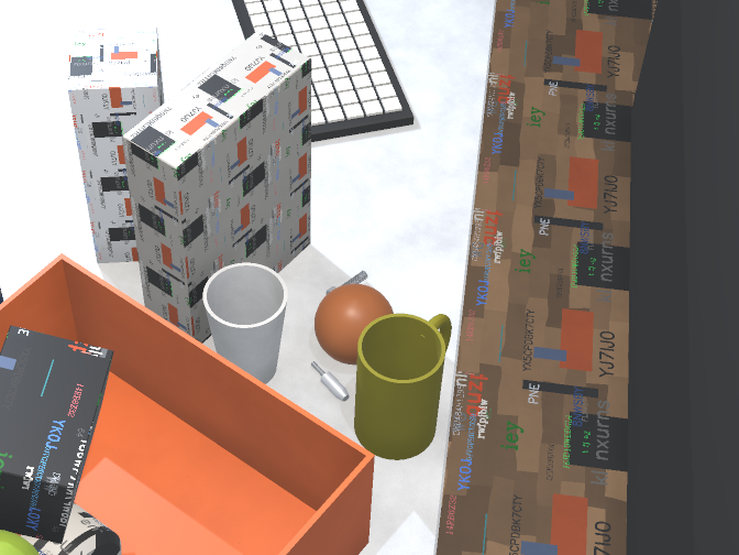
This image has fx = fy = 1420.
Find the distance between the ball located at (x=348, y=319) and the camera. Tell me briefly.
Maybe 1.134 m.
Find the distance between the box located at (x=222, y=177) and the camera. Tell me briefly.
Maybe 1.079 m.
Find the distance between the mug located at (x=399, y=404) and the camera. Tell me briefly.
Maybe 1.064 m.
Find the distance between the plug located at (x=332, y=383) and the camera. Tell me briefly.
Maybe 1.155 m.
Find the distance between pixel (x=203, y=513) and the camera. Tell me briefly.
Maybe 1.081 m.
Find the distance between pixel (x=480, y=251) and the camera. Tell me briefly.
Maybe 2.285 m.
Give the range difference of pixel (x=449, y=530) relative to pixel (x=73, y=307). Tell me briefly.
0.822 m farther.
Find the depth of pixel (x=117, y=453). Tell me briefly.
Approximately 1.113 m.
